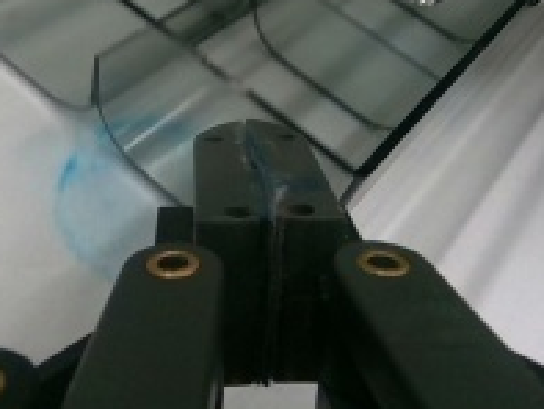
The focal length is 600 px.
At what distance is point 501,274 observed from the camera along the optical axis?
0.162 m

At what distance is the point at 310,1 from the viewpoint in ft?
0.667

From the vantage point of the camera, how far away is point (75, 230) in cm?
13.2

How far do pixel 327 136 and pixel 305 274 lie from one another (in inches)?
3.71

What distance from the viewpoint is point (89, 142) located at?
147mm

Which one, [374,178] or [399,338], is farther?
[374,178]

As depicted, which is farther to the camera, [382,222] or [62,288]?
[382,222]

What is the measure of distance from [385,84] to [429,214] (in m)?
0.047

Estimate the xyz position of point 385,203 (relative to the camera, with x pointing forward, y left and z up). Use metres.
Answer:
(0.163, -0.030, 0.000)

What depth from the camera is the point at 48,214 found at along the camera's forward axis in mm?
132

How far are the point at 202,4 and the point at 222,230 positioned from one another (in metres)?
0.126

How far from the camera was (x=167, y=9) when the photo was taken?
0.593ft

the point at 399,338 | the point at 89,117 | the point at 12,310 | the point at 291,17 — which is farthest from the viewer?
the point at 291,17

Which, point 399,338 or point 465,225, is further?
point 465,225

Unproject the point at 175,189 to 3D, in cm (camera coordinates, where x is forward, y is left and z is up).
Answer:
(14.7, 2.4, 0.4)

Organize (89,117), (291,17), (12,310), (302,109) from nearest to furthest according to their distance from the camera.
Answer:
(12,310), (89,117), (302,109), (291,17)

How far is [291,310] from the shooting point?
8.1cm

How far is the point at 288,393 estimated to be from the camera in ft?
0.412

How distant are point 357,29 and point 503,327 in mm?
104

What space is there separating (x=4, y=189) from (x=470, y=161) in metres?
0.129

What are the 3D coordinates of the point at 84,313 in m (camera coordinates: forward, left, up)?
(0.122, 0.040, -0.023)

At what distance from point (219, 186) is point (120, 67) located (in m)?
0.065

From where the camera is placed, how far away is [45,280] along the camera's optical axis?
0.124m
